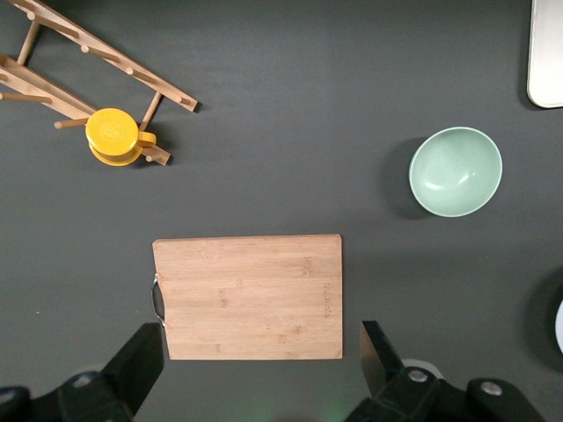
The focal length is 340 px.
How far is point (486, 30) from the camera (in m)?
0.509
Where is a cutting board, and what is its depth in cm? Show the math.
Pixel: (244, 298)
Endpoints: (163, 297), (341, 297)
Span in pixels = 341 - 163 = 178 px
Physical span ~ 32.5 cm
Depth = focal length * physical span / span in pixels = 340 * 32.5 / 178 = 62.1 cm
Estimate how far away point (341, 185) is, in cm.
57.3
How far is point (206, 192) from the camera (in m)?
0.588
